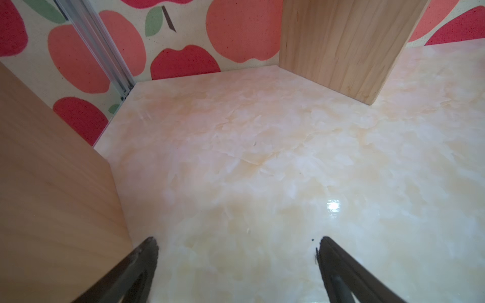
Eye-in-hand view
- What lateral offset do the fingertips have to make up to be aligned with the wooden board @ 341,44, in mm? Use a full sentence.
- The left-right offset of the wooden board @ 341,44 with respect to the end effector is 159mm right.
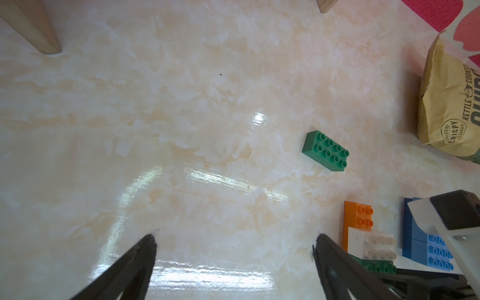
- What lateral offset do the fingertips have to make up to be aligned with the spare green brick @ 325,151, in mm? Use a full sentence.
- The left-right offset of the spare green brick @ 325,151 with respect to the end effector is 123mm right.
